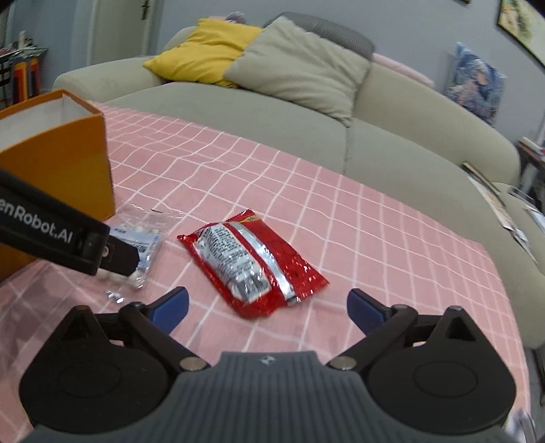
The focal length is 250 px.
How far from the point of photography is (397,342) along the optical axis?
0.221 ft

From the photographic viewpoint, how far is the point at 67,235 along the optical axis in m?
0.08

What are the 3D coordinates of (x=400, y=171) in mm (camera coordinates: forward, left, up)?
(521, -303, 132)

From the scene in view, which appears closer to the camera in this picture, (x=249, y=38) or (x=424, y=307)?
(x=424, y=307)

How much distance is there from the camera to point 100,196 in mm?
207

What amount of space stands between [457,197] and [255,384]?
67.6 cm

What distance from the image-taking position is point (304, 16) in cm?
84.2

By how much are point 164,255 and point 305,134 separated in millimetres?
449

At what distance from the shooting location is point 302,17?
83.1cm

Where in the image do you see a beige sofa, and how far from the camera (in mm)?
[391,136], 775 mm

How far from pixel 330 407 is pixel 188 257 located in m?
0.20

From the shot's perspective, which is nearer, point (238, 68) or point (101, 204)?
point (101, 204)

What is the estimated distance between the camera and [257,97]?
0.69 metres

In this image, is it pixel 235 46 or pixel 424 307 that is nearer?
pixel 424 307

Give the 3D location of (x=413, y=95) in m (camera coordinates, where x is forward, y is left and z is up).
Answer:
(0.840, -0.610, 0.561)

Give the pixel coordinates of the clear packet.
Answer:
[143, 234]

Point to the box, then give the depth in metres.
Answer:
(57, 159), 0.149 metres

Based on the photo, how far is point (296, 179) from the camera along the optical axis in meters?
0.37

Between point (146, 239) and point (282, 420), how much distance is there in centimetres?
20.1

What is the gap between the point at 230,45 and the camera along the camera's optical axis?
0.78 meters

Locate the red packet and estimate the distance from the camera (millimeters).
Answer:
[252,262], 200 millimeters
